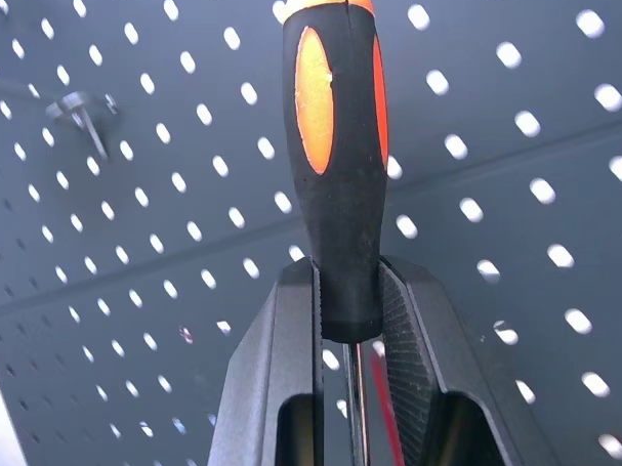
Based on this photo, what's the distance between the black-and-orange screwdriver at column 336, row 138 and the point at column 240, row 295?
~109 mm

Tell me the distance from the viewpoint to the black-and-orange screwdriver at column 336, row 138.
~81 mm

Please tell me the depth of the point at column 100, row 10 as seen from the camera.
~175 mm

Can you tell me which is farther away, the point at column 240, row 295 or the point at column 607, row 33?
the point at column 240, row 295

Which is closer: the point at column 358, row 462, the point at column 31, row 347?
the point at column 358, row 462

